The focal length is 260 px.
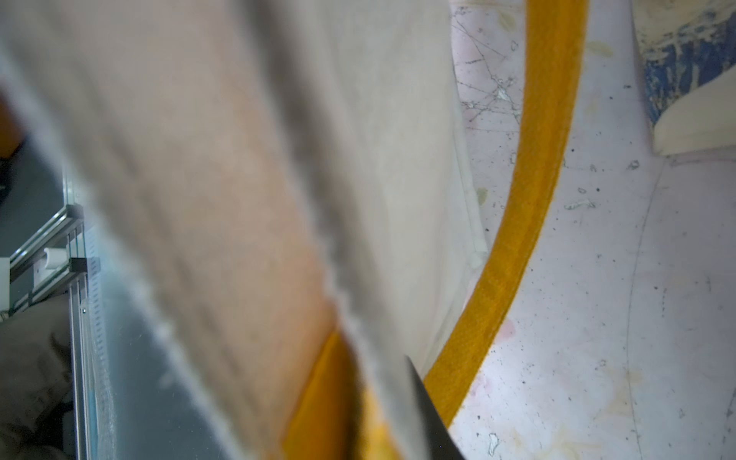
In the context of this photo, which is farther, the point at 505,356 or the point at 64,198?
the point at 64,198

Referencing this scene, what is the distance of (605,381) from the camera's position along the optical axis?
21.0cm

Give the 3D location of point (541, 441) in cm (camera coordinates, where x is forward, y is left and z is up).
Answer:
(22.2, -15.2, -17.4)

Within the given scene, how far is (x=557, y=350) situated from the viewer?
8.83 inches

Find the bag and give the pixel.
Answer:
(239,179)

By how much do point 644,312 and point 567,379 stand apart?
0.078 meters

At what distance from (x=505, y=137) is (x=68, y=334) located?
88.6 centimetres

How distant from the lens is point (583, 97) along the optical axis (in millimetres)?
238

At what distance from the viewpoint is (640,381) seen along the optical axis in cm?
20.2

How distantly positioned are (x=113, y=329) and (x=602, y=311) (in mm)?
729

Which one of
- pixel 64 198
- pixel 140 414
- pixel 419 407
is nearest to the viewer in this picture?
pixel 419 407

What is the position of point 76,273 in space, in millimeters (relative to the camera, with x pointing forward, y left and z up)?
(538, 601, -95)

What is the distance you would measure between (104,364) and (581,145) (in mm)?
787

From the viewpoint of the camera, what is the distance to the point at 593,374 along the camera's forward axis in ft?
0.699

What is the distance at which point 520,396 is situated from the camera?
23.1 centimetres

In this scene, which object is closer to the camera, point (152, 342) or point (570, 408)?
point (570, 408)

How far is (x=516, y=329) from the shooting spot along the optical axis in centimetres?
23.8

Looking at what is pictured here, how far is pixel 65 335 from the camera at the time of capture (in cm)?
55.4
